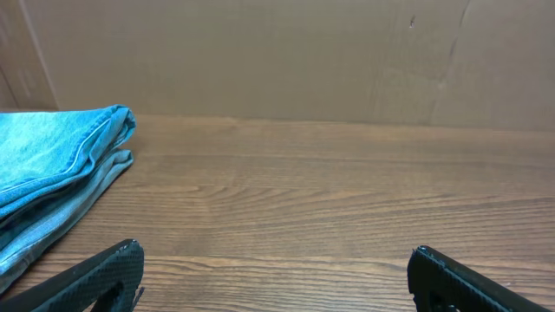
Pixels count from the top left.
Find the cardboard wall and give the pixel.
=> (x=261, y=61)
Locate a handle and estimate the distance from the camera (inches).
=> no handle in this image
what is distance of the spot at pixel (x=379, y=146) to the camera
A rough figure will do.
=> 21 inches
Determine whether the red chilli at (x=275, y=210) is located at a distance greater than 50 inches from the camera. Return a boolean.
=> not in frame
